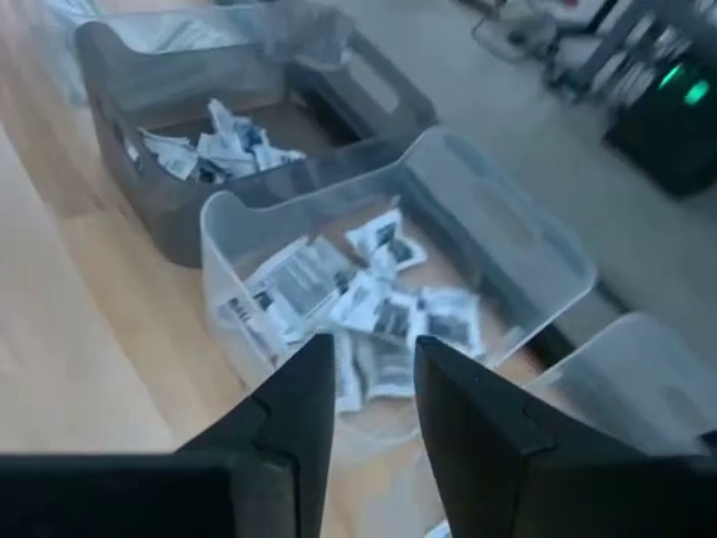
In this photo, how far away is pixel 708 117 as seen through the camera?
2.036 m

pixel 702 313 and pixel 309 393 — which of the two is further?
pixel 702 313

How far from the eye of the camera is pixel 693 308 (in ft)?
5.780

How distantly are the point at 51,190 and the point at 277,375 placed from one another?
0.904 feet

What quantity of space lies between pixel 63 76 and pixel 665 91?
2.456 meters

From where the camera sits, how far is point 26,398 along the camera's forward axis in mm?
217

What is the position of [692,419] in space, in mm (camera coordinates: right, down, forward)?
(178, 80, 268)

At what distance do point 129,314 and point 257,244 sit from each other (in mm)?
82

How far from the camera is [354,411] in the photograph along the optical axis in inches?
10.54

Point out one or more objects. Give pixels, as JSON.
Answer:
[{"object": "clear bin", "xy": [366, 305]}]

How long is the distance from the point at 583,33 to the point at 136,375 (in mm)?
3348

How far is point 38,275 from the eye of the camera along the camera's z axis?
0.253m

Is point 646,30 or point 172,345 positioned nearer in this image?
point 172,345

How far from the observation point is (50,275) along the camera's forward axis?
255 mm

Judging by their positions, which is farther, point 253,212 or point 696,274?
point 696,274

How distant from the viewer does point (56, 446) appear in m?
0.211

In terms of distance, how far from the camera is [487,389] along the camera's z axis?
0.259 feet

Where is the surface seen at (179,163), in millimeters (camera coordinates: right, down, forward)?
(-118, -69, 313)
